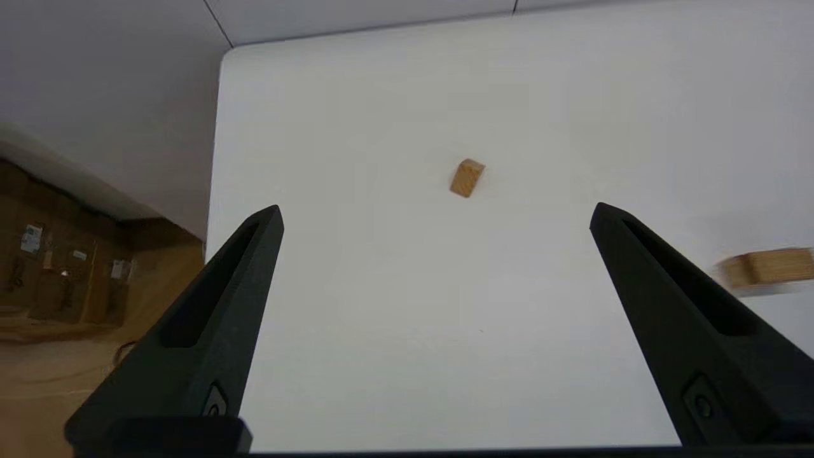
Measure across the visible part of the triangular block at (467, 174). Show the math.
Physical span: about 4.2 cm
Edge pixels: (457, 194), (474, 161)
Apparent span = sqrt((474 - 457)^2 + (194 - 161)^2) = 37 px
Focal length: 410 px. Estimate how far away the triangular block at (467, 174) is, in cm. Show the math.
Depth = focal length * physical span / apparent span = 410 * 4.2 / 37 = 46.5 cm
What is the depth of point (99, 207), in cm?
113.1
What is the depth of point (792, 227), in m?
0.458
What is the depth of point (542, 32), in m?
0.559
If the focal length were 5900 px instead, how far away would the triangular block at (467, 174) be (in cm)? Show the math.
Depth = focal length * physical span / apparent span = 5900 * 4.2 / 37 = 669.7 cm
